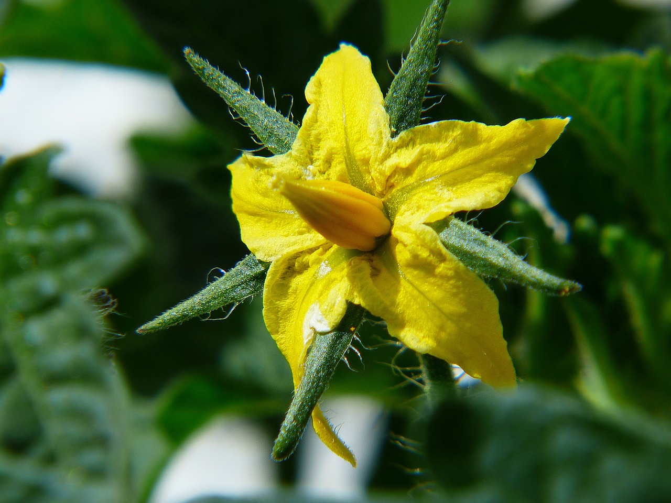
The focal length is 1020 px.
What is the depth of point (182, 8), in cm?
7.9
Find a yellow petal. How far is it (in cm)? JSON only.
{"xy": [307, 312], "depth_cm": 5.7}
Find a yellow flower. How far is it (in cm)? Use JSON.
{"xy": [380, 222], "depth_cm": 5.8}
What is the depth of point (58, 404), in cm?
8.0
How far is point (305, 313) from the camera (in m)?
0.06
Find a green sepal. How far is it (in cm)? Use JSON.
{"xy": [315, 379], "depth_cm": 5.5}
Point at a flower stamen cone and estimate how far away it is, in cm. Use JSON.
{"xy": [337, 210], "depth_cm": 5.6}
